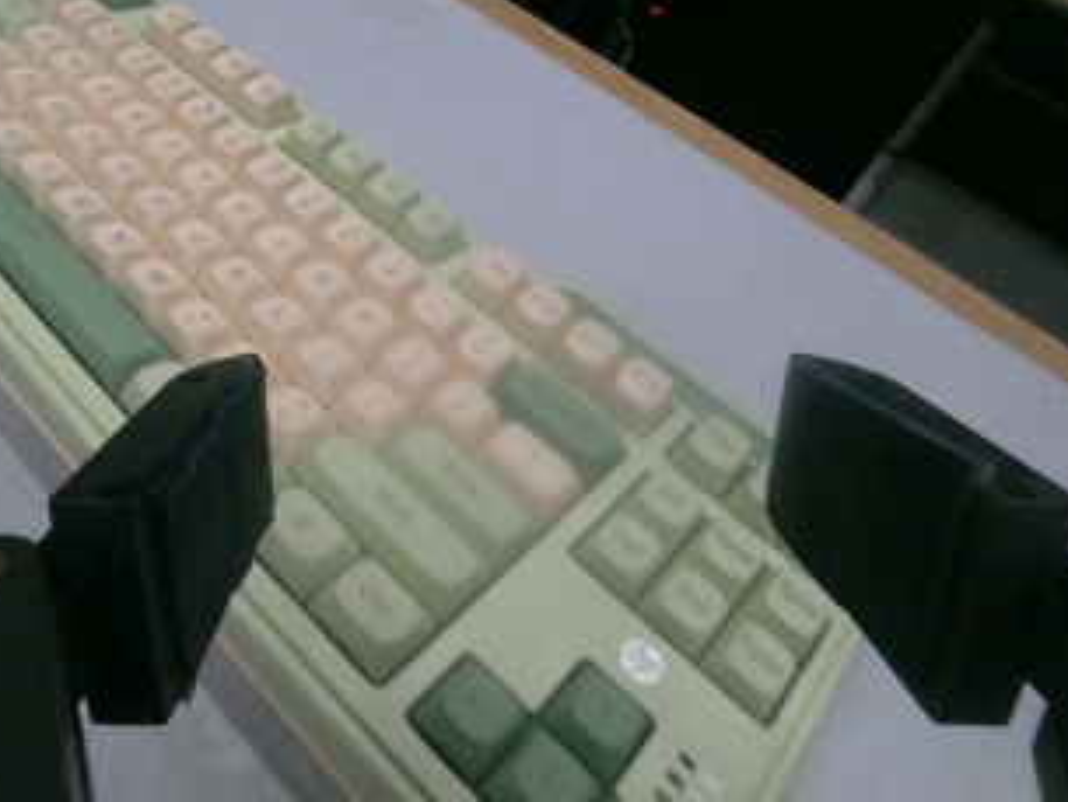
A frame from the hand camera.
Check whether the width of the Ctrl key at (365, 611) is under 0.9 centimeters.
No.
